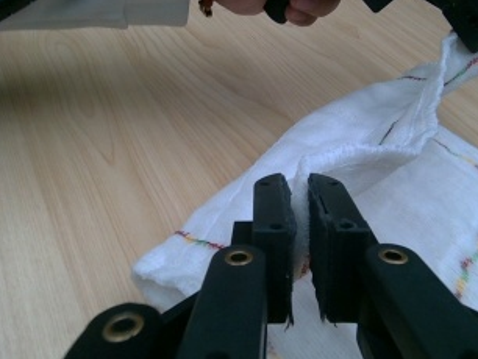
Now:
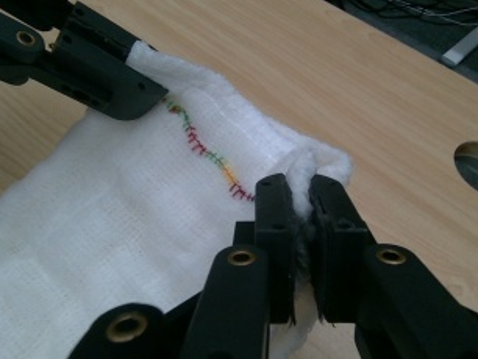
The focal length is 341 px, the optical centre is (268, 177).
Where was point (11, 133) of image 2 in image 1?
[325, 89]
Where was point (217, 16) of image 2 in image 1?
[436, 48]
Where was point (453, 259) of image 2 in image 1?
out of view
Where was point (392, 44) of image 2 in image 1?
out of view
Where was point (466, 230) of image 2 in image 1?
out of view
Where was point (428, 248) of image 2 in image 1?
out of view
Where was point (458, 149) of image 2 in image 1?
out of view
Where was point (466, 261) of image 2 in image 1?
out of view
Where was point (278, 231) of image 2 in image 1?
on the gripper
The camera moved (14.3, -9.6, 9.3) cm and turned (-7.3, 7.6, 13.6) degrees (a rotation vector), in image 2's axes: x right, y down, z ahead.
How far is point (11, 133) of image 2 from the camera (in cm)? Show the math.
In image 1: (325, 89)
Lens distortion: small
Without the rotation = (325, 89) rotated by (7.3, -7.6, -13.6) degrees = (253, 36)
Parallax in x = 253 - 11 = 242 px
Pixels from centre = 253 - 268 = -15 px
Depth = (focal length · move right - pixels from centre · move ahead) / parallax = (341 · 14.3 - (-15) · 9.3) / 242 = (4876.3 - (-139.5)) / 242 = 5015.8 / 242 = 20.7 cm
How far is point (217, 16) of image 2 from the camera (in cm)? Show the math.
In image 1: (436, 48)
Lens distortion: small
Without the rotation = (436, 48) rotated by (7.3, -7.6, -13.6) degrees = (352, -28)
Parallax in x = 352 - 217 = 135 px
Pixels from centre = 352 - 268 = 84 px
Depth = (focal length · move right - pixels from centre · move ahead) / parallax = (341 · 14.3 - 84 · 9.3) / 135 = (4876.3 - 781.2) / 135 = 4095.1 / 135 = 30.3 cm
